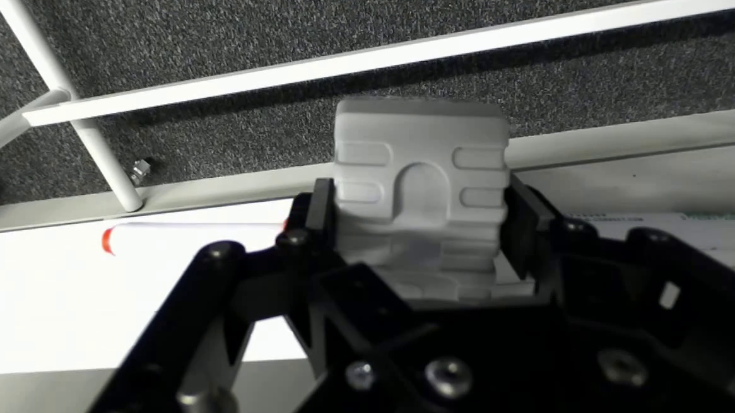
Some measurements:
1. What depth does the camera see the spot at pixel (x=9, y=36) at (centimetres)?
83.0 centimetres.
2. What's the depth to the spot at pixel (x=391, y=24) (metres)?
0.787 metres.
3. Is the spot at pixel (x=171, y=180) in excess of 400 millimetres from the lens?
Yep.
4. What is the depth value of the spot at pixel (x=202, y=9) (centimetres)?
78.4 centimetres.
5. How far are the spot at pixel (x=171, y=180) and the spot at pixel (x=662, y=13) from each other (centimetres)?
97.8 centimetres.
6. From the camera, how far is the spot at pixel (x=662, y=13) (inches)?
22.1 inches.
